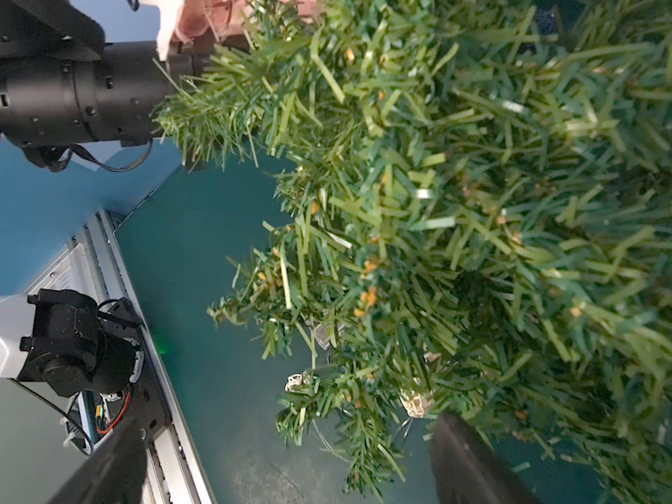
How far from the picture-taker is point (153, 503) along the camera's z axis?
0.409 m

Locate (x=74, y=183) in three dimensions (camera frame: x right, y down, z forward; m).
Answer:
(-0.461, -0.114, 0.622)

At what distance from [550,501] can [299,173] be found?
0.313 meters

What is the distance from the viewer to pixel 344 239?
126 millimetres

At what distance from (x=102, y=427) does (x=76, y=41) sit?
0.450 metres

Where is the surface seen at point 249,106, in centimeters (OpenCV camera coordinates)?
(-3.0, -4.7, 12.9)

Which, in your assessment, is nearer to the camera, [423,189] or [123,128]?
[423,189]

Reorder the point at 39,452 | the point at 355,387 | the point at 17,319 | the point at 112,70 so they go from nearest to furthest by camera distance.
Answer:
1. the point at 355,387
2. the point at 112,70
3. the point at 17,319
4. the point at 39,452

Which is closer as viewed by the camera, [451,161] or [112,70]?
[451,161]

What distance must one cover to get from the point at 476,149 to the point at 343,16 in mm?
47

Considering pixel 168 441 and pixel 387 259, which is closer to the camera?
pixel 387 259

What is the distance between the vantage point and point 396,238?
111 mm

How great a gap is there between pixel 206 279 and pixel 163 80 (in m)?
0.355

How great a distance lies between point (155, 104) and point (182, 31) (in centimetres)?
4.1

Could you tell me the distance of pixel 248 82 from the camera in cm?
12.8

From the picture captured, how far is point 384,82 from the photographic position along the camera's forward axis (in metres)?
0.098

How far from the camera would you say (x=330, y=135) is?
0.123 meters

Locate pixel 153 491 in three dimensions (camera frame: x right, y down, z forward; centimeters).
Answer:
(-20.0, 24.1, 41.4)

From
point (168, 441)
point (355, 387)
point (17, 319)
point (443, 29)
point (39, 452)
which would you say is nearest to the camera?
point (443, 29)

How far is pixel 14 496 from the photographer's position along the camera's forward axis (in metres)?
0.472

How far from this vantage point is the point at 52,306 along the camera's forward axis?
0.375 m

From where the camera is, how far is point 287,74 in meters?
0.120

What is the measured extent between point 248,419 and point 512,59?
402 mm
